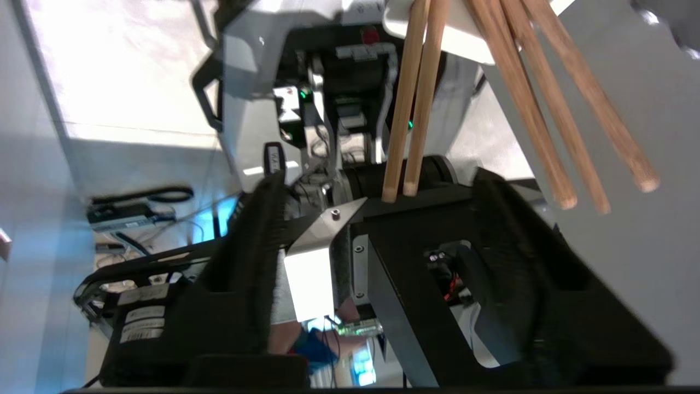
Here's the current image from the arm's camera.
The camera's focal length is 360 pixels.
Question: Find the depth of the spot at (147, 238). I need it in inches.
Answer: approximately 51.4 inches

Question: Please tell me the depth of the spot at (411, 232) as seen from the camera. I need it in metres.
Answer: approximately 0.404 metres

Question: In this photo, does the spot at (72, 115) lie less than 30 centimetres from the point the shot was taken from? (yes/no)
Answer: no

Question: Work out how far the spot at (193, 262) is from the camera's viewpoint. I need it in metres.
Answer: approximately 0.382 metres

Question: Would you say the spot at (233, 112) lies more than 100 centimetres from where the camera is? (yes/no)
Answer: no

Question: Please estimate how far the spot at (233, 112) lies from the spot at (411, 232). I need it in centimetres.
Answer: approximately 38.6 centimetres

